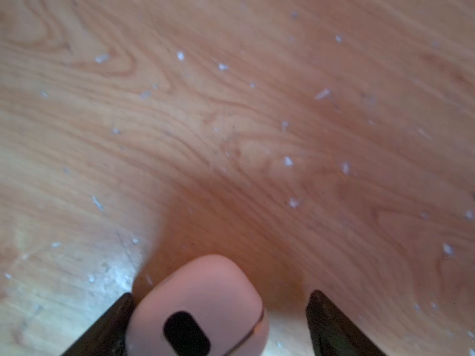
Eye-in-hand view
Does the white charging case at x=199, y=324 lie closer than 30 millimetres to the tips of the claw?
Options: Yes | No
Yes
